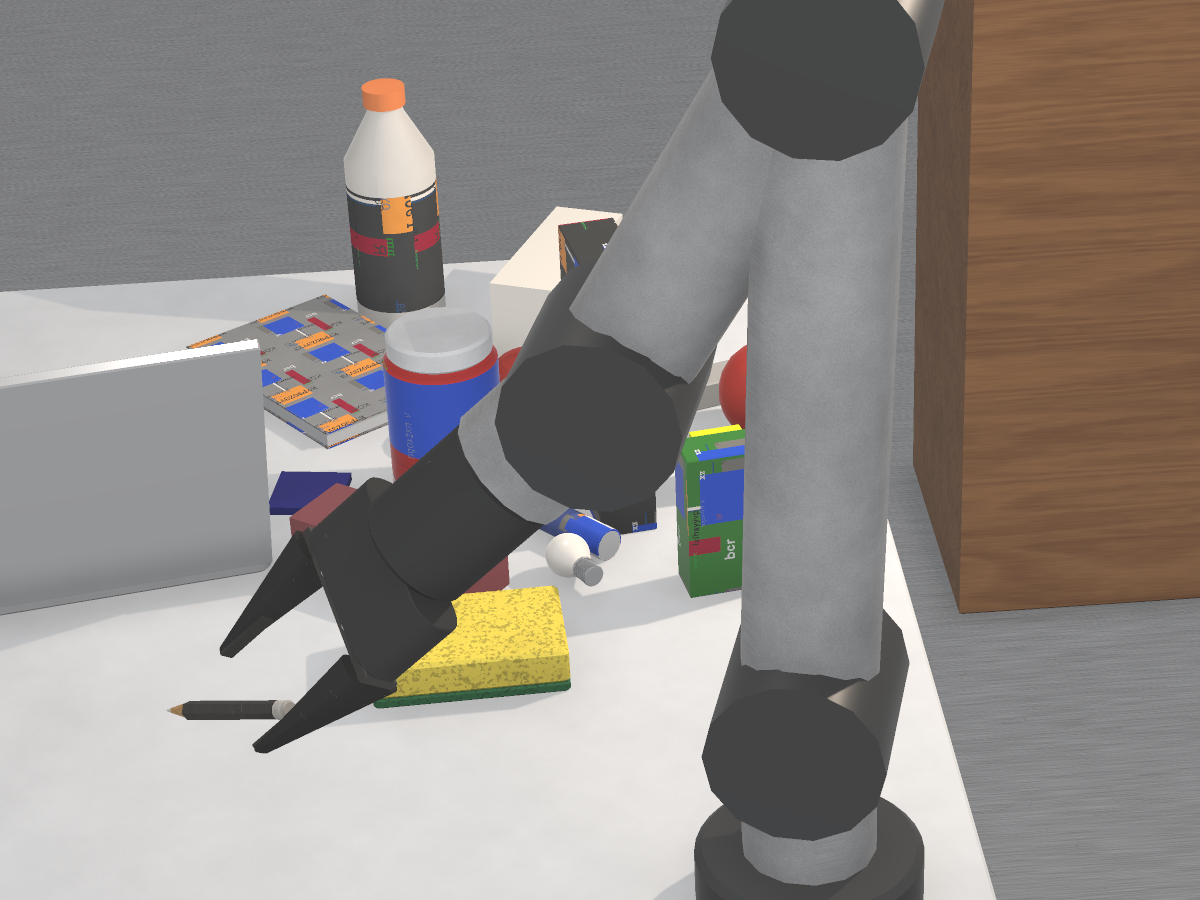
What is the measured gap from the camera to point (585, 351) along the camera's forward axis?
4.211 feet

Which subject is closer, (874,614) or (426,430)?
(874,614)

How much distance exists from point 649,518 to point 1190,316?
1.404m

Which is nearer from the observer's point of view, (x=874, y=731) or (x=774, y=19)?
(x=774, y=19)

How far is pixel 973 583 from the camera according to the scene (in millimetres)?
3165

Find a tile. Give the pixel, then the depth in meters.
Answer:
[302, 489], 1.818 meters

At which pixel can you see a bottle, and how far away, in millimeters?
(393,210), 1975 millimeters

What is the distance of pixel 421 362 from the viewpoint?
5.694 ft

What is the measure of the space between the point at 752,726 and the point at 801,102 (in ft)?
1.055

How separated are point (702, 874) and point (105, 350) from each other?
0.784 m

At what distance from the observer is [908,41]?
3.770 feet

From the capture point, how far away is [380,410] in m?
1.893

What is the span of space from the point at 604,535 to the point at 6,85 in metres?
3.244

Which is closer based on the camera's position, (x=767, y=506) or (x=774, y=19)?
(x=774, y=19)

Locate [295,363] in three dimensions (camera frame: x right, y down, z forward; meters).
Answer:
(-0.213, -0.060, 1.959)

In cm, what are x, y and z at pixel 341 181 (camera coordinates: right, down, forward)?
(-39.9, -41.5, 432.5)

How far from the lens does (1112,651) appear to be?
10.201 feet

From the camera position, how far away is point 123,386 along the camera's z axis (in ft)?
5.154

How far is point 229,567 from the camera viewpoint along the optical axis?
173.0 centimetres
